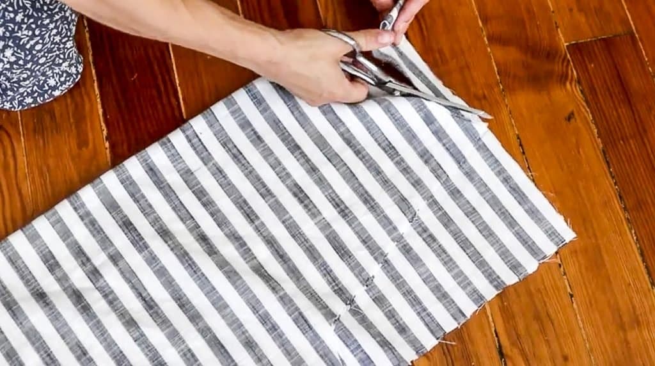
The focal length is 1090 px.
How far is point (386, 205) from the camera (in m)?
1.14
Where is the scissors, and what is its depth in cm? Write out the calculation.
Pixel: (383, 77)
Edges: (323, 30), (490, 118)
Span in the image = sqrt((490 - 323)**2 + (118 - 30)**2) = 189 px
Actual span ~ 20.0 cm
Distance from the camera = focal length * actual span / span in the image = 1090 * 20.0 / 189 = 115.3 cm
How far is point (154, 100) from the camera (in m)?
1.20
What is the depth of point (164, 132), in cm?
118.7
